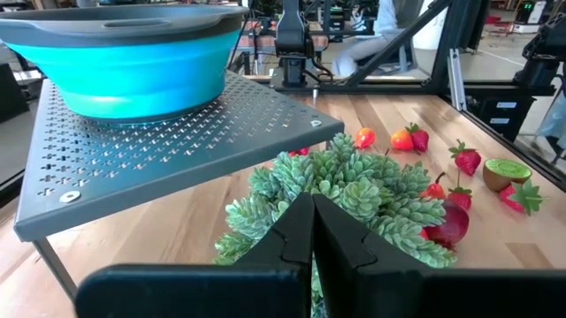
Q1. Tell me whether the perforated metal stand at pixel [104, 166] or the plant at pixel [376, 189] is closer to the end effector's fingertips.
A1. closer: the plant

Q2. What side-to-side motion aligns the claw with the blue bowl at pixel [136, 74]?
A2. Should be 11.9 cm left.

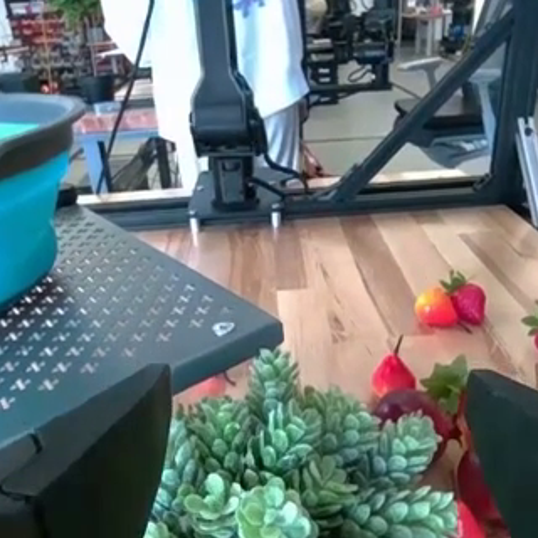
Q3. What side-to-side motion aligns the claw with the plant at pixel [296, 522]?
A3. Should be 0.4 cm left.

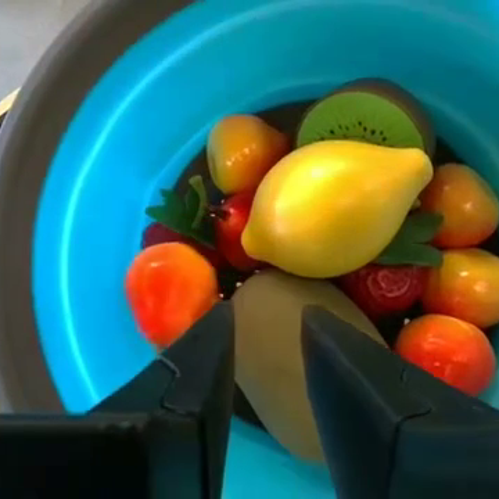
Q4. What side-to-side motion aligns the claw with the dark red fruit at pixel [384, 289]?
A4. Should be 4.4 cm right.

